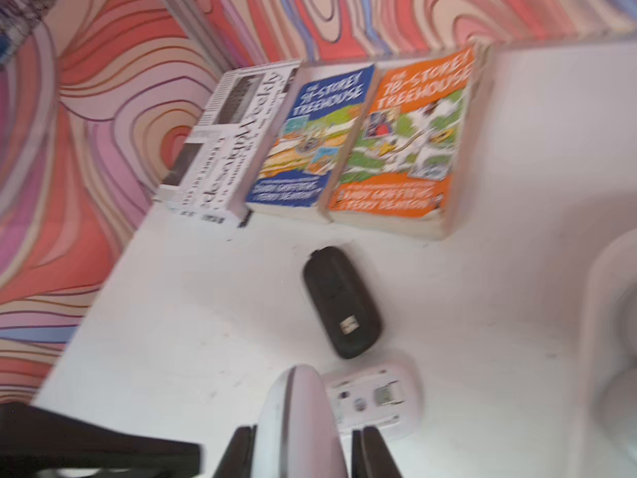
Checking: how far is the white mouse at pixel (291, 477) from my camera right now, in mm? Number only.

65

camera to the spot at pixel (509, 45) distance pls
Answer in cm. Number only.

43.6

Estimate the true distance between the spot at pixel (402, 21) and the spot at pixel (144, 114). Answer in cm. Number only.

46.6

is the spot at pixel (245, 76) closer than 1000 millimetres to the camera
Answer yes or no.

Yes.

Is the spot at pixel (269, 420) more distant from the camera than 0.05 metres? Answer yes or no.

Yes.

